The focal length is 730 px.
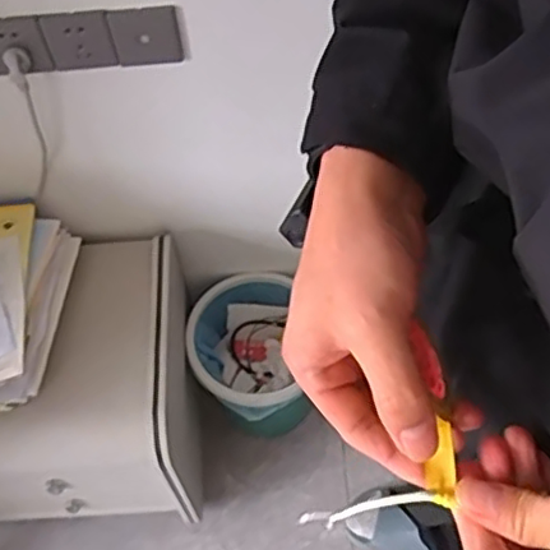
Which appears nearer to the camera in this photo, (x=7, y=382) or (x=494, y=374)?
(x=494, y=374)

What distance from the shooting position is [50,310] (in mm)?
1095

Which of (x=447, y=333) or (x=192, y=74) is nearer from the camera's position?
(x=447, y=333)

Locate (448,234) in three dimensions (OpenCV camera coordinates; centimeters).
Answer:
(10.4, -2.5, 44.7)

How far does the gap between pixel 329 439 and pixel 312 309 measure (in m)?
1.166

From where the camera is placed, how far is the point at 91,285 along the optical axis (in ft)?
3.827

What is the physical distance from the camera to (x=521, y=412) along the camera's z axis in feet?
1.269

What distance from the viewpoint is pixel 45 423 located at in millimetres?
1052

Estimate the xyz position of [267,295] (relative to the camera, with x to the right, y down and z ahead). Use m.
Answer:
(-0.017, 0.038, 1.418)

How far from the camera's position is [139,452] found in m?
1.074

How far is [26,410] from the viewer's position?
1054 mm

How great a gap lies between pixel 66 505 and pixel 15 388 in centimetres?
35.4

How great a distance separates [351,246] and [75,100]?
0.758m

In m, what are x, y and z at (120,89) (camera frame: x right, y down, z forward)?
(-0.213, -0.255, 0.982)

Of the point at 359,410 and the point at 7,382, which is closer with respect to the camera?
the point at 359,410

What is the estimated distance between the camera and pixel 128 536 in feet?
4.581

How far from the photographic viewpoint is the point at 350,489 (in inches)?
56.20

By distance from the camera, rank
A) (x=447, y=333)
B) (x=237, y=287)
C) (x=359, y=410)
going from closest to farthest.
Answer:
1. (x=359, y=410)
2. (x=447, y=333)
3. (x=237, y=287)

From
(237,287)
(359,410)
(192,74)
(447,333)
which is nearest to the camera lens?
(359,410)

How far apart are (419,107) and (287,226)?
0.344 feet

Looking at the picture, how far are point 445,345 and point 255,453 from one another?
1064 mm

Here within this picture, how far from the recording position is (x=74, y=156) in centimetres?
109.3

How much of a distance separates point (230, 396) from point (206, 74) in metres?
0.573
